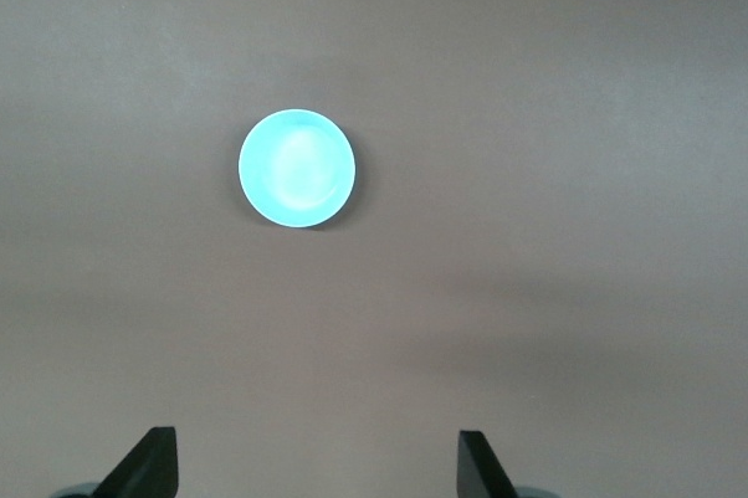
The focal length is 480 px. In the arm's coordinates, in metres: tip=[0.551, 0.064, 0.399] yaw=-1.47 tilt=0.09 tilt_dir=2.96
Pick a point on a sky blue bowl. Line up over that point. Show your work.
Sky blue bowl: at (296, 155)
Going straight down, the gripper lands at: (349, 248)
Offset right in the image ≈ -0.057 m
Offset up in the image ≈ 0.105 m
Image right, in the arm's axes = (cos(yaw), sin(yaw)) = (cos(-1.47), sin(-1.47)) = (0.101, -0.995)
Image up, in the arm's axes = (-sin(yaw), cos(yaw)) = (0.995, 0.101)
Move = offset right × image right + offset up × image up = -0.057 × (0.101, -0.995) + 0.105 × (0.995, 0.101) = (0.099, 0.067) m
New position = tip + move = (0.551, 0.064) + (0.099, 0.067) = (0.650, 0.131) m
Distance to move = √(0.099² + 0.067²) = 0.120 m
Lined up before moving (within 0.02 m)? 0.120 ≥ 0.02, so no
